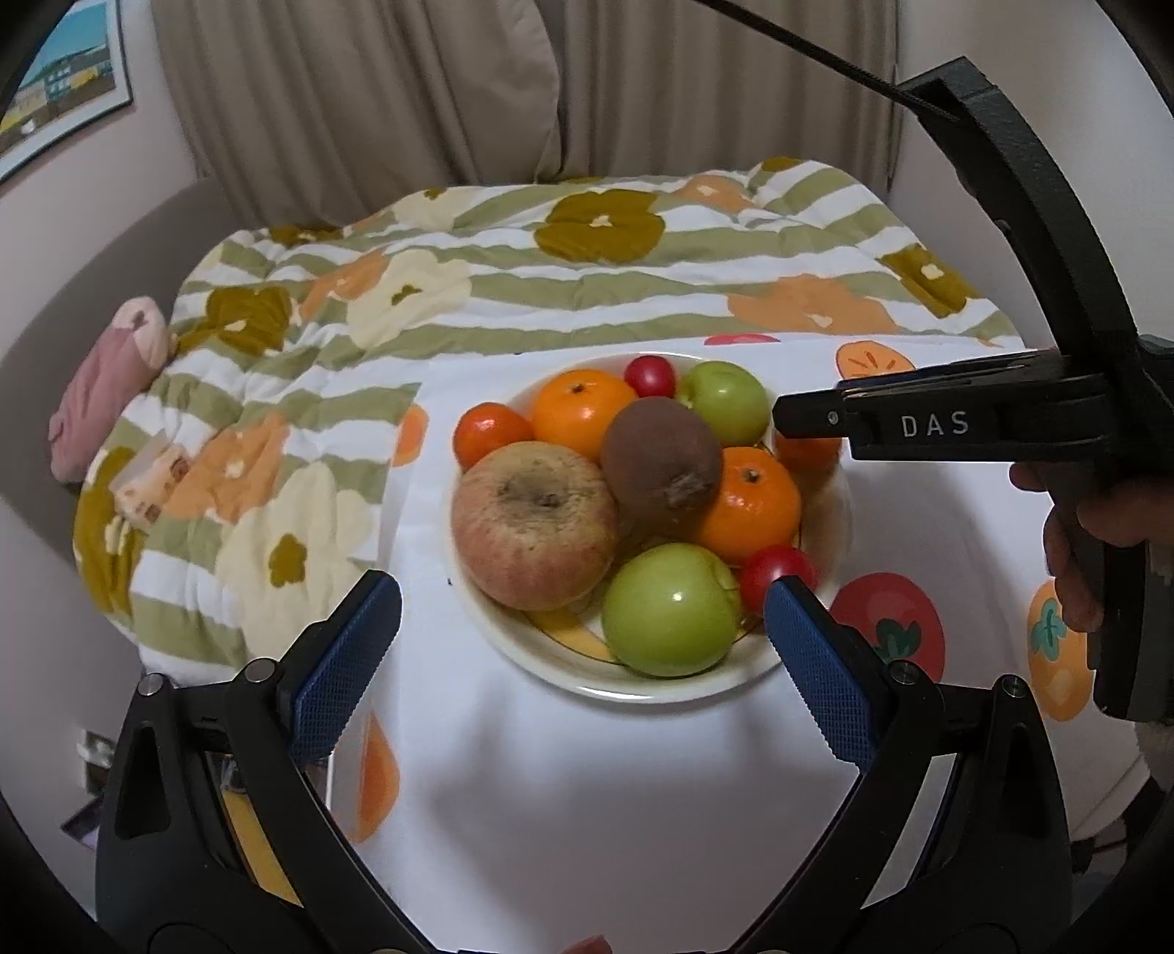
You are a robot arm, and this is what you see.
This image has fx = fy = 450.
What is the position of the blotchy apple in inches, measured from the camera along the axes x forward, y left, z up? 6.4, 0.7, -1.1
From the gripper camera's point of view, where exactly is the brown kiwi? Please answer with x, y, z in inches using the axes x forward, y left, z up. 6.5, -1.1, -0.2
